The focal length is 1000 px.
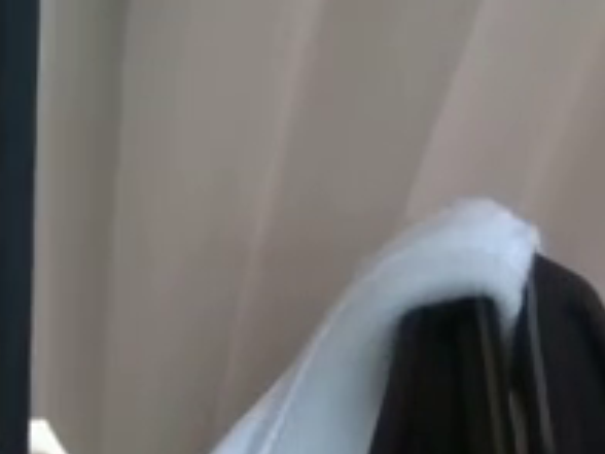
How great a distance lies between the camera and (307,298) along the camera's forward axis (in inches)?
35.35

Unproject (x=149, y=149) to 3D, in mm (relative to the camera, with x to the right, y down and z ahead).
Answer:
(-115, -58, 814)

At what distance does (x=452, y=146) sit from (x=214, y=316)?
29.4cm

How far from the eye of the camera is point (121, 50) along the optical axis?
0.77 meters

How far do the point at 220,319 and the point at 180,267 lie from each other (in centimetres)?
8.2

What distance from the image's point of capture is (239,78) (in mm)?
797

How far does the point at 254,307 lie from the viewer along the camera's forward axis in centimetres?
93.1

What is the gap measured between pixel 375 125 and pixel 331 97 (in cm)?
3.9

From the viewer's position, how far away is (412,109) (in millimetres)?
763

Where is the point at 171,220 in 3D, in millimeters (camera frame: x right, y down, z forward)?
(-104, -3, 852)

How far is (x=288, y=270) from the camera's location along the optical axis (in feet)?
2.92

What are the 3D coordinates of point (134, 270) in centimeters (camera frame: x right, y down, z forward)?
(-13.9, 3.9, 88.2)

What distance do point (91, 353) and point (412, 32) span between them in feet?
1.45

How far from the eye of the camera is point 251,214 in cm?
87.4

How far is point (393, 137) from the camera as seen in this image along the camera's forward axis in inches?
30.83

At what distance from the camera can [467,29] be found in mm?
714
